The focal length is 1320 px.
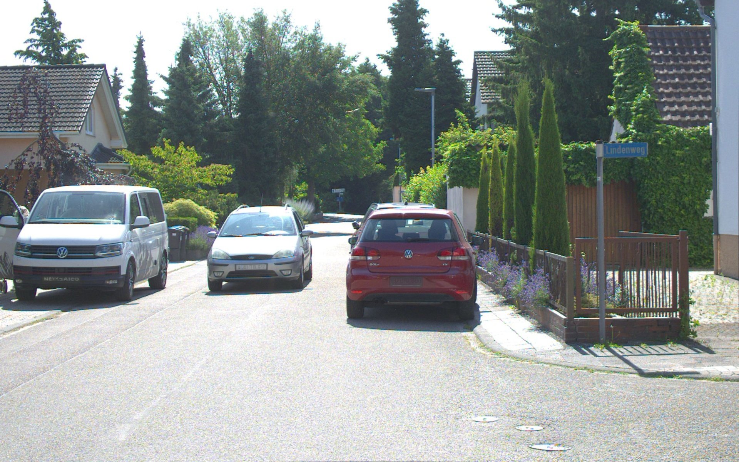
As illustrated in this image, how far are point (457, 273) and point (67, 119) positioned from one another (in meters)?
23.4

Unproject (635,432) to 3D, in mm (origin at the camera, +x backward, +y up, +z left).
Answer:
(-8984, -1395, -1826)

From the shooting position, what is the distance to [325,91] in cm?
6616

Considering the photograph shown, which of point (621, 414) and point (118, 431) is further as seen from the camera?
point (621, 414)

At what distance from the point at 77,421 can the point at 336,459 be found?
247cm

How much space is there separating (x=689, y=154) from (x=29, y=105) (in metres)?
18.9

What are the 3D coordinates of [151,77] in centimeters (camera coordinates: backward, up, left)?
(-6016, 673, 985)

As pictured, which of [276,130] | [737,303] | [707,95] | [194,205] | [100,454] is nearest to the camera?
[100,454]

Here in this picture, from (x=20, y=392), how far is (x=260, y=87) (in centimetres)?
5256

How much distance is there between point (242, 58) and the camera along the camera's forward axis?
65772 mm

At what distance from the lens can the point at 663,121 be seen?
1128 inches

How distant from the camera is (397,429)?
30.0 feet

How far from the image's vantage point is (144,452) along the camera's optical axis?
8.35m

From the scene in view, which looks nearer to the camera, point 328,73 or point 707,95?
point 707,95

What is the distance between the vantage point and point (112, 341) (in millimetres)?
15486

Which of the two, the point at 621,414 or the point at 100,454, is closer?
the point at 100,454

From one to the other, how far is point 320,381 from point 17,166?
3491 cm

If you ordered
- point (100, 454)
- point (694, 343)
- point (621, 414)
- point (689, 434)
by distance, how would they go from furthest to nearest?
point (694, 343) → point (621, 414) → point (689, 434) → point (100, 454)

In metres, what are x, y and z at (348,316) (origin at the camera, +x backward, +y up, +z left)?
(-18.09, -1.23, 0.26)

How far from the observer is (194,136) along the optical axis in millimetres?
59364

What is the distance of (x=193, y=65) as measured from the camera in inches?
2347

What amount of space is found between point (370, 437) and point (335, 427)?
427 mm

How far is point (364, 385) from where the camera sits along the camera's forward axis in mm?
11386
